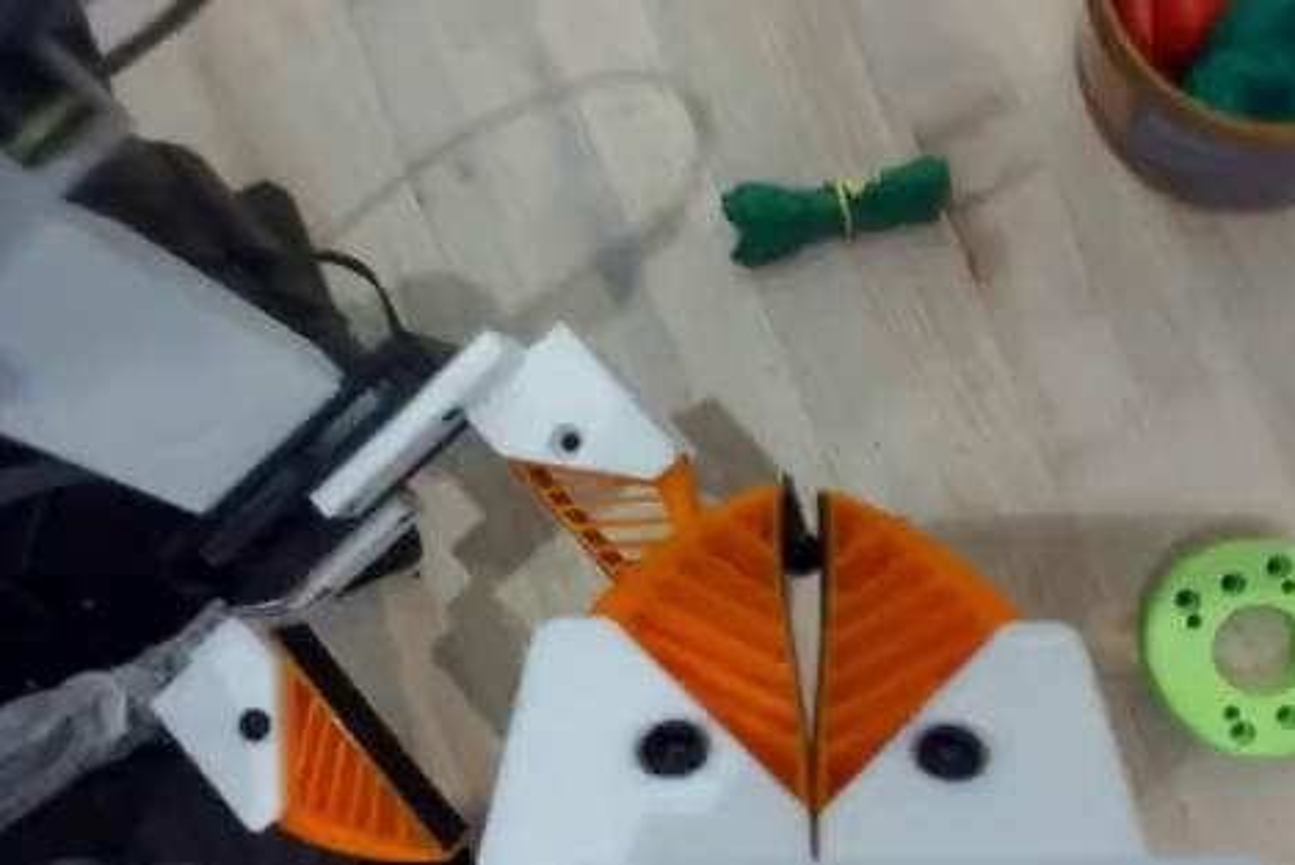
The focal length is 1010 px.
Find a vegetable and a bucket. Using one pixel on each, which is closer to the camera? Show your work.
Vegetable: at (832, 203), depth ≈ 44.0 cm
Bucket: at (1254, 98), depth ≈ 36.3 cm
Depths: 36.3 < 44.0
Answer: bucket
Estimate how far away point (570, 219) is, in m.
0.480
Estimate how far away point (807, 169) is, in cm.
46.4
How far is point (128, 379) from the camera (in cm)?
24.9
